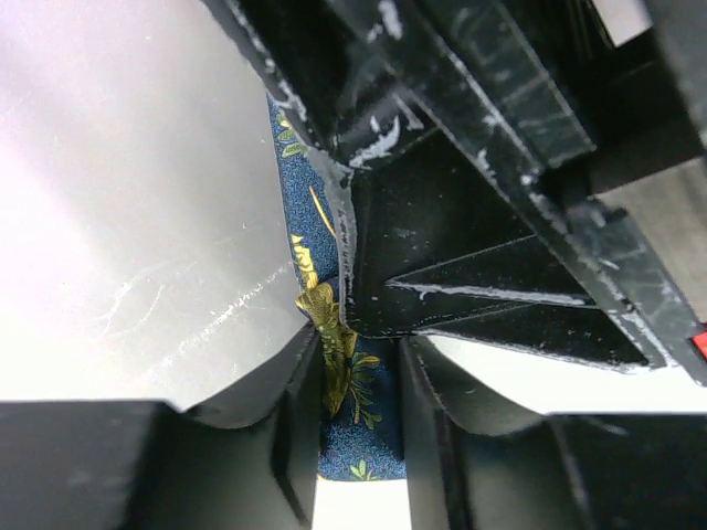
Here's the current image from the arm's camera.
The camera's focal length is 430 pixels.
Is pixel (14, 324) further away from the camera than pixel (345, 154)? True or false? True
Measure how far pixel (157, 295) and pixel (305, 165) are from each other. Approx. 7.0 cm
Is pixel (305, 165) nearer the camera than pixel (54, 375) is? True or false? True
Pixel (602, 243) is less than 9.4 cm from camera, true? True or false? True
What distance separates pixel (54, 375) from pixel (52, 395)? Approx. 0.9 cm
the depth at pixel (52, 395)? Approx. 16.0 cm
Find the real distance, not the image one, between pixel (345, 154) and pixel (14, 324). Approx. 15.8 cm
